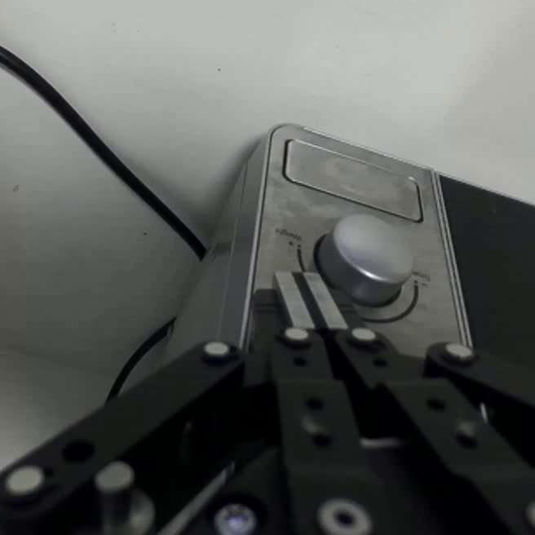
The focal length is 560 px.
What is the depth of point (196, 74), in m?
0.25
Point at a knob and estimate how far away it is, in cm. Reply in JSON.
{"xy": [371, 254], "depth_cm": 18.8}
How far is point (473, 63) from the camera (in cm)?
22.8
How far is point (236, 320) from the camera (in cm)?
17.9
